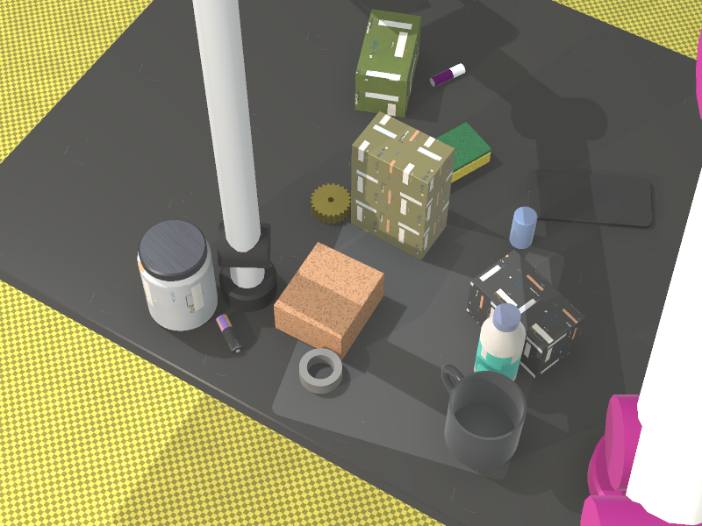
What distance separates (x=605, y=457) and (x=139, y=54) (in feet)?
2.793

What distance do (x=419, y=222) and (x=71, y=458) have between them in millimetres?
903

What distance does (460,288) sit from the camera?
159.2cm

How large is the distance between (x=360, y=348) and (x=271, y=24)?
539 mm

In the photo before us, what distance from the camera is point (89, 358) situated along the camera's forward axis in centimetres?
226.5

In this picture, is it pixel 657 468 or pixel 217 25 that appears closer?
pixel 657 468

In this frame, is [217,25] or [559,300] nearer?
[217,25]

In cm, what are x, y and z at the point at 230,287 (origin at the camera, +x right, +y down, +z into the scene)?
(-14.5, 3.0, 155.0)

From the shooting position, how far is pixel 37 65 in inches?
103.75

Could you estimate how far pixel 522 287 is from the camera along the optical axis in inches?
59.34

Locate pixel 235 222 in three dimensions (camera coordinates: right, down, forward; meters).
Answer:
(-0.128, -0.045, 1.430)

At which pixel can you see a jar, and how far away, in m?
(177, 274), 1.454 m

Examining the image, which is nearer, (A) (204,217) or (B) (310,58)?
(A) (204,217)

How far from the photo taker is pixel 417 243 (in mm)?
1589

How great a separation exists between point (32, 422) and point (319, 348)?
0.859m

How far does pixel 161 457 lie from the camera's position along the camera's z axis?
216.3 centimetres

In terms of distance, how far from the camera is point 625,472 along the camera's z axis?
131.8 centimetres

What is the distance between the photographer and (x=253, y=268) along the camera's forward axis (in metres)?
1.517
